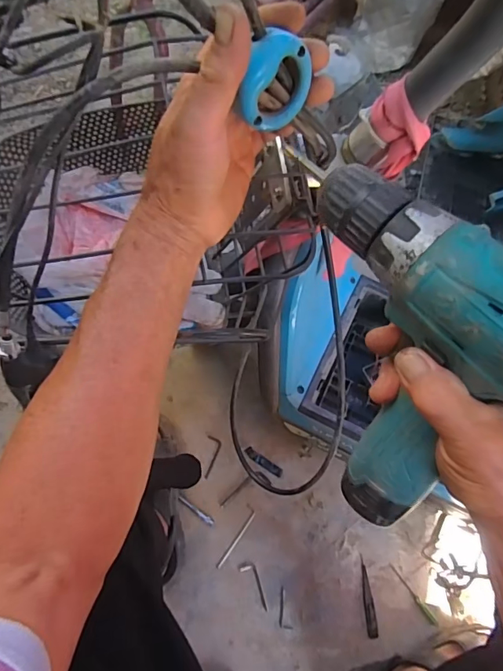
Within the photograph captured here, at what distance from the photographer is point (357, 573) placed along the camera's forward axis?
77.7cm

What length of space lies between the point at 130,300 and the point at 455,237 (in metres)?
0.188

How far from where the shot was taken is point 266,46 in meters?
0.259

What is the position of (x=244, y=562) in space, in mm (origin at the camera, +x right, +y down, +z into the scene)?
(-12, 392, 777)

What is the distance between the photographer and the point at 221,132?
0.844ft

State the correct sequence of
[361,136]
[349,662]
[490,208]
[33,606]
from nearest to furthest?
[33,606]
[361,136]
[349,662]
[490,208]

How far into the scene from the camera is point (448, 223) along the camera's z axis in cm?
21.5

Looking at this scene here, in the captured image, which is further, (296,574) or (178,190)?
(296,574)

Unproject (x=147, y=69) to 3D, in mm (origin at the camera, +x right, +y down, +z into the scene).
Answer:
(-55, -141, 239)

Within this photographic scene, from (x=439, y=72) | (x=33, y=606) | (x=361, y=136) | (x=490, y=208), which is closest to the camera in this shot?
(x=33, y=606)

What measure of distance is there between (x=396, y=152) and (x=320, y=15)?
128.3 centimetres

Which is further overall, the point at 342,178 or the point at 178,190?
the point at 178,190

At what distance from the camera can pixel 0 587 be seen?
0.238 m

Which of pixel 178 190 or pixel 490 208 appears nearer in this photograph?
pixel 178 190

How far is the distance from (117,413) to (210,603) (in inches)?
24.60

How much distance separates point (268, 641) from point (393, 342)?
68.9cm

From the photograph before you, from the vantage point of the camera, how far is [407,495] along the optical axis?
0.281m

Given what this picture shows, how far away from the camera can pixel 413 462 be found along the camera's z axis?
0.882 feet

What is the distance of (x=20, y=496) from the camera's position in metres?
0.254

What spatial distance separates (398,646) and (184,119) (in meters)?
0.854

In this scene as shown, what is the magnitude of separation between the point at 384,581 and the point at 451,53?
0.787 meters

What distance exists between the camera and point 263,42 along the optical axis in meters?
0.257

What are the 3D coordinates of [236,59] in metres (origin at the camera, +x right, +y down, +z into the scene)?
(-0.008, -0.144, 0.235)
